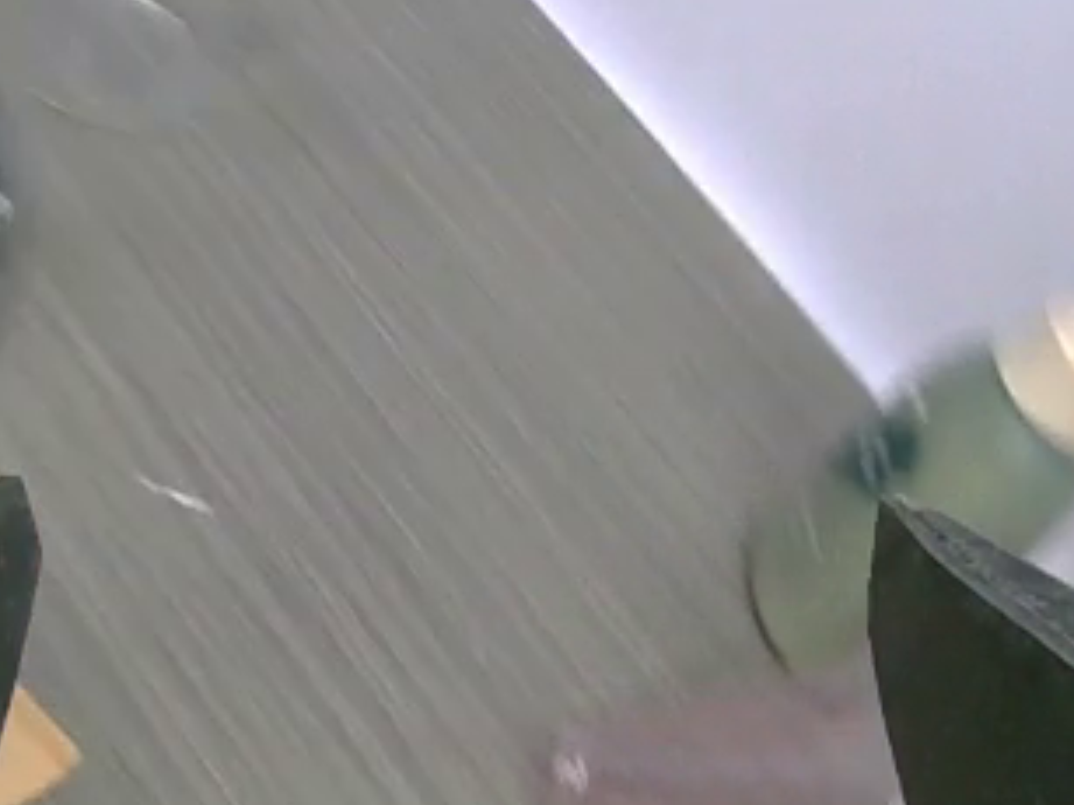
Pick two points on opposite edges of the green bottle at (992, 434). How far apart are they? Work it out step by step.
Real span: about 6.4 cm
Edges: (932, 367), (1064, 516)
Span in pixels = sqrt((1064 - 932)^2 + (516 - 367)^2) = 199 px
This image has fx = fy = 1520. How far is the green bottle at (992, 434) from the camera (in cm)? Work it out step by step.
Depth = focal length * real span / span in pixels = 1520 * 6.4 / 199 = 48.9 cm
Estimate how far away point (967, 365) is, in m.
0.501
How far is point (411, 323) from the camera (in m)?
0.590
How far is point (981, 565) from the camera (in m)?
0.121
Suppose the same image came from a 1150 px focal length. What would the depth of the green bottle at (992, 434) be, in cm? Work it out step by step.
Depth = focal length * real span / span in pixels = 1150 * 6.4 / 199 = 37.0 cm
